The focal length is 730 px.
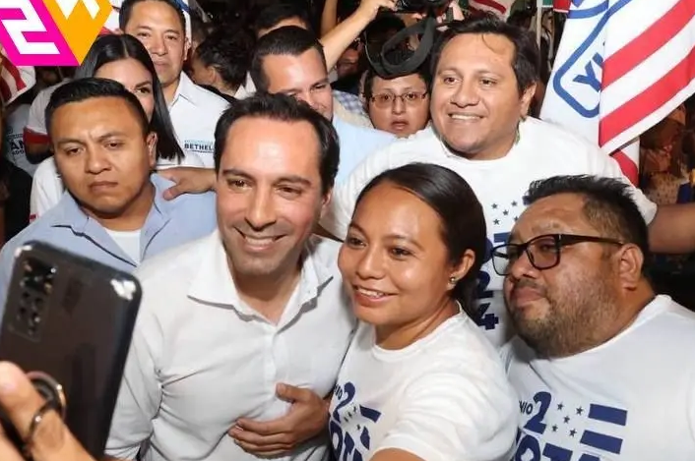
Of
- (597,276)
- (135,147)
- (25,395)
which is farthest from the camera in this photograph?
(135,147)

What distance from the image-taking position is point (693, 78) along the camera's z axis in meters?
2.85

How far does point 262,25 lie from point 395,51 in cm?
115

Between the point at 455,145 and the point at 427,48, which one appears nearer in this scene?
the point at 455,145

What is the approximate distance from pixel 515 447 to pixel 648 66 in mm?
1694

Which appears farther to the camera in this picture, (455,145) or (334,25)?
(334,25)

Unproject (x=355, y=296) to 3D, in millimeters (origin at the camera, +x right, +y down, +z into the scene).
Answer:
(22, 172, 1897)

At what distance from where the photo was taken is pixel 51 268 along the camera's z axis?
886 mm

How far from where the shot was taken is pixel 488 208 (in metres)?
2.62

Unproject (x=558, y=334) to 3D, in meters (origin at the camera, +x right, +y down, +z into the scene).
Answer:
(0.55, 0.27, 1.89)

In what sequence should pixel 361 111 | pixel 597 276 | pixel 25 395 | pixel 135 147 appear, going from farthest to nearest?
pixel 361 111 → pixel 135 147 → pixel 597 276 → pixel 25 395

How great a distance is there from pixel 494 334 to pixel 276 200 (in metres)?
0.95

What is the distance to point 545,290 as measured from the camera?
1904 millimetres

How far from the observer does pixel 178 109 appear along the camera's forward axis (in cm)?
378

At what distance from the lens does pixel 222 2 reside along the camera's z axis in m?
21.3

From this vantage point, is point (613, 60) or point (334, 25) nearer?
point (613, 60)

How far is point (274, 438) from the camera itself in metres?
2.04

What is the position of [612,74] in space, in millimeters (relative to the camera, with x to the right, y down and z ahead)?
(1034, -607, 2905)

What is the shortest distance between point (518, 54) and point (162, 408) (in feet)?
5.95

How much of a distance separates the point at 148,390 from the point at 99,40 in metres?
1.76

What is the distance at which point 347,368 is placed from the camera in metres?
2.13

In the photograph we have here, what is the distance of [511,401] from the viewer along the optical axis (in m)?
1.70

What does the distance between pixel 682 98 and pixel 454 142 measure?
966 millimetres
